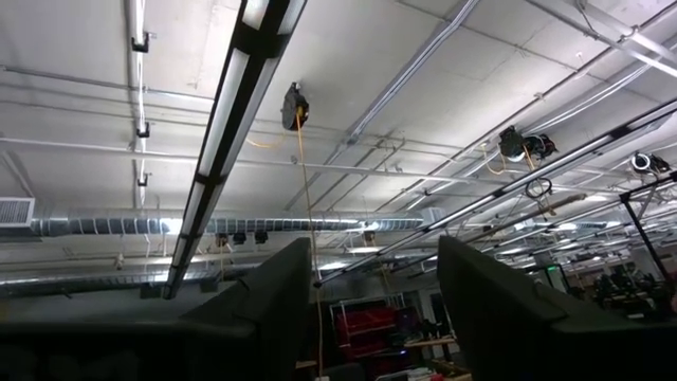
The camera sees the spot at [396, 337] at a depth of 15.1 ft.
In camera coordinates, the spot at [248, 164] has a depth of 10.5 ft.
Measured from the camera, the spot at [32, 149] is 8.3 ft away.
